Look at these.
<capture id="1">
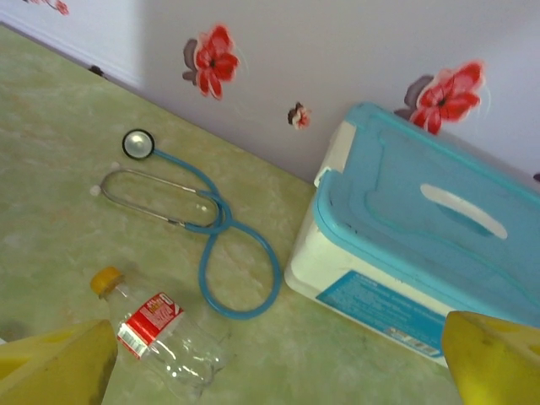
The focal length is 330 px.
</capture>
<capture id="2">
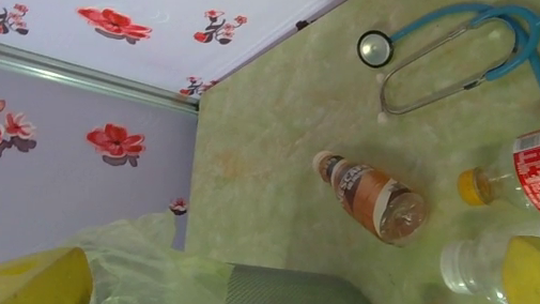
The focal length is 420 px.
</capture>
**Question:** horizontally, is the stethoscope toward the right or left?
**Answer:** right

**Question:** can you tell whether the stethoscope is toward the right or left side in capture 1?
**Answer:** left

